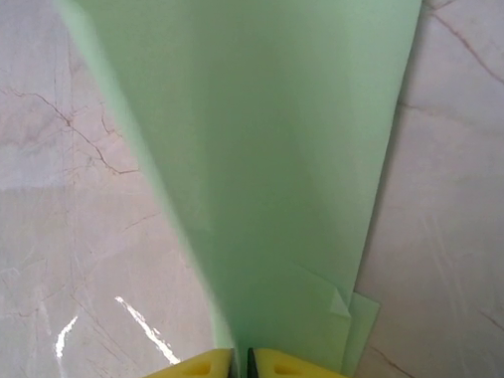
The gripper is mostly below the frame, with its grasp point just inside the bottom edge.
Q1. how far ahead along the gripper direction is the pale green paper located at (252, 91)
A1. 1.0 inches

